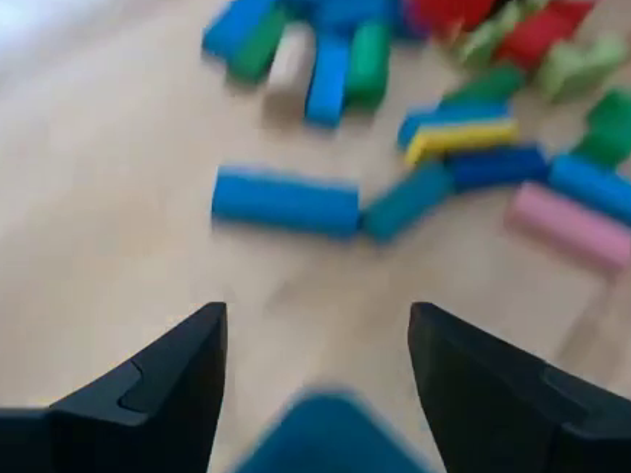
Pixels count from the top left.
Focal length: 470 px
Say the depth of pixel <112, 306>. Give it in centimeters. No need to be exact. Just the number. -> 25
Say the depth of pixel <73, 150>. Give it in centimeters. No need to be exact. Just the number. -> 29
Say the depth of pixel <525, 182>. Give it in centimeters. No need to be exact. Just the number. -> 35
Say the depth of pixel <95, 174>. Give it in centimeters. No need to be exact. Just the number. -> 29
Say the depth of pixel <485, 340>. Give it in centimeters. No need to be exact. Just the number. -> 9
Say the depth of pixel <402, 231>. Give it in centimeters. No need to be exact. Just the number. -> 31
